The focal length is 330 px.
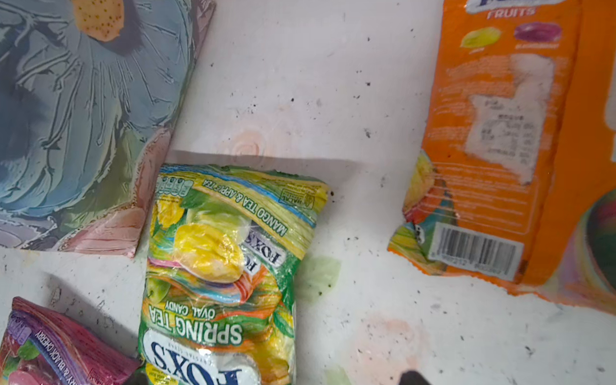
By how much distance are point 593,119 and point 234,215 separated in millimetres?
173

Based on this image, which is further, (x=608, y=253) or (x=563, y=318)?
(x=563, y=318)

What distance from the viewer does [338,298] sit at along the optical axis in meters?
0.200

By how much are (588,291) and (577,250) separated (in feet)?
0.052

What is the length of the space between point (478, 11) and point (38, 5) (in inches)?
8.34

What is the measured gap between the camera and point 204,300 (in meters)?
0.187

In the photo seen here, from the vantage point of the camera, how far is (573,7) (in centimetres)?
16.9

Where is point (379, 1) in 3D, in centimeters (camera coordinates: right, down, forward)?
(4.5, -11.5, 22.2)

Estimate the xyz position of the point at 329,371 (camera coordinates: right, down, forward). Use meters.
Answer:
(0.012, 0.099, 0.195)

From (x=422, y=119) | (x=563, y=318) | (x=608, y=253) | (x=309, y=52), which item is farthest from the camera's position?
(x=309, y=52)

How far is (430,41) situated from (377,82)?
0.120 feet

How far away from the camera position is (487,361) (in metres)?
0.174

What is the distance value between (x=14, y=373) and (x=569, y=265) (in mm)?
346

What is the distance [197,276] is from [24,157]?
104 millimetres

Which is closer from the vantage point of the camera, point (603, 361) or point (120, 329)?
point (603, 361)

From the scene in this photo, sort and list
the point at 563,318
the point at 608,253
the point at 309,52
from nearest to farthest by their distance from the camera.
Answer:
the point at 608,253
the point at 563,318
the point at 309,52

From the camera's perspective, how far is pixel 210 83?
0.252 meters

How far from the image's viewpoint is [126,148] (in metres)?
0.194

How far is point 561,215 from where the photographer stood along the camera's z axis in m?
0.148

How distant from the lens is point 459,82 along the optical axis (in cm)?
17.7

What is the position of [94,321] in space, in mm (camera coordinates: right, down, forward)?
(-177, 100, 252)

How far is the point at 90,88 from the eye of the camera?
16.0cm

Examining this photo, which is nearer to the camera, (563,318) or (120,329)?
(563,318)
